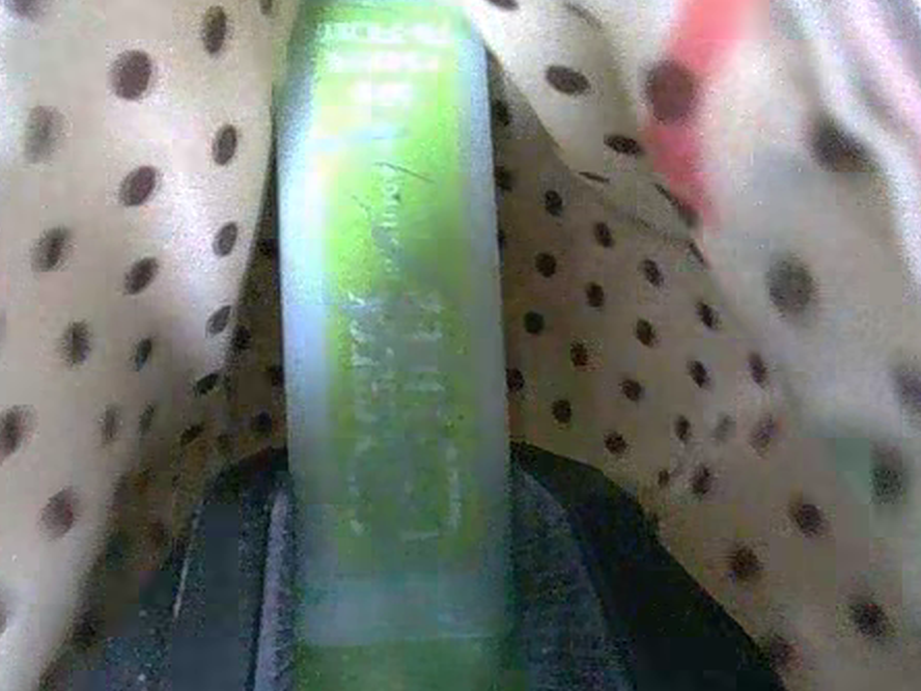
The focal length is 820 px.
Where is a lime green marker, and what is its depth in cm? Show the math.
Pixel: (382, 405)
Endpoints: (288, 437), (505, 423)
Size in pixels = sqrt((505 - 288)^2 + (437 - 423)^2) = 217 px
Physical size: about 2.2 cm
Depth = focal length * physical size / size in pixels = 820 * 2.2 / 217 = 8.3 cm
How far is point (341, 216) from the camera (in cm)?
8.1
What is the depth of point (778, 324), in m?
0.064
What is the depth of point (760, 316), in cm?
6.6
